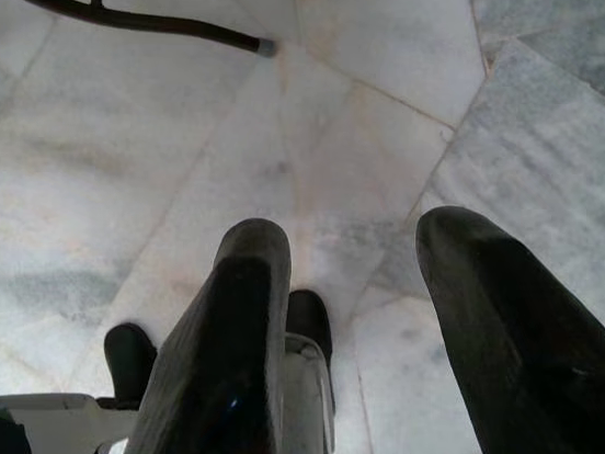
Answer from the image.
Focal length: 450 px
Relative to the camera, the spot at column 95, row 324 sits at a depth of sixty-seven centimetres.
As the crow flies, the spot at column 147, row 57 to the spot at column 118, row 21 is fourteen centimetres.
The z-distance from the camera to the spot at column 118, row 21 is fifty-six centimetres.
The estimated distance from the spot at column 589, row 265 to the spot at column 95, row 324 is seventy-three centimetres.
